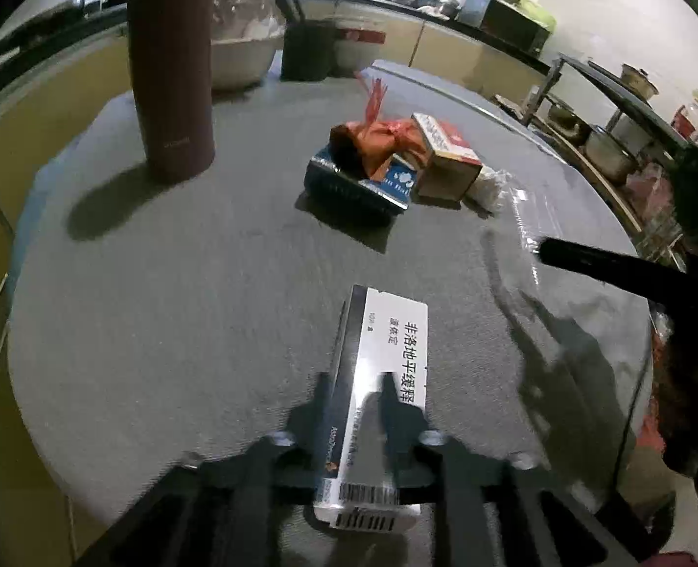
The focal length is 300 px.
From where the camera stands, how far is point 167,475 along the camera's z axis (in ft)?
0.19

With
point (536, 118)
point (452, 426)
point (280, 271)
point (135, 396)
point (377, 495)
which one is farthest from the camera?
point (536, 118)

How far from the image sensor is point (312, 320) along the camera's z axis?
6.51 inches

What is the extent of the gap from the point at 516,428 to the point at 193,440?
0.18 meters

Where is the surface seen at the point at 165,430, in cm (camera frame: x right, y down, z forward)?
(-9.0, 7.0, 11.3)

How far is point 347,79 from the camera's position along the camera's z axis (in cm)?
42.1

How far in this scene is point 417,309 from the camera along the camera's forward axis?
0.17 meters

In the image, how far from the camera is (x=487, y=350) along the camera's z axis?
178 mm

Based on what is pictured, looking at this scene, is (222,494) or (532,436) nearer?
(222,494)

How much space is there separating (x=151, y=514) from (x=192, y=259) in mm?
155

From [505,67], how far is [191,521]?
189.4 centimetres

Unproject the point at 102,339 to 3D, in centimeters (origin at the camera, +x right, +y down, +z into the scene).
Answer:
(-14.3, 2.9, 12.8)

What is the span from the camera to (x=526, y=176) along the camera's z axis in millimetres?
355

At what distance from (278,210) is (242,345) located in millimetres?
105

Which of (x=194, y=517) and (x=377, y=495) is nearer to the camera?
(x=194, y=517)

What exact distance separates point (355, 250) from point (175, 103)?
173mm

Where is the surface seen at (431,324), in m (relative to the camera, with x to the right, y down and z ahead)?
(0.051, 0.025, 0.180)

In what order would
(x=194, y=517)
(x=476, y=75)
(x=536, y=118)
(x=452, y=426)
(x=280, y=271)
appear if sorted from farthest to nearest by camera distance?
(x=476, y=75) > (x=536, y=118) > (x=280, y=271) > (x=452, y=426) > (x=194, y=517)

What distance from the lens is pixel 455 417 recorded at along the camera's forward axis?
14.8 cm

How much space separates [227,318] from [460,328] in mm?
142

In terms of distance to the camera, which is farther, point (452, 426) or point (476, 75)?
point (476, 75)

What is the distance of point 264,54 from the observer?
30.6 cm

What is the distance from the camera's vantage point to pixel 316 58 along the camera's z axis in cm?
36.6
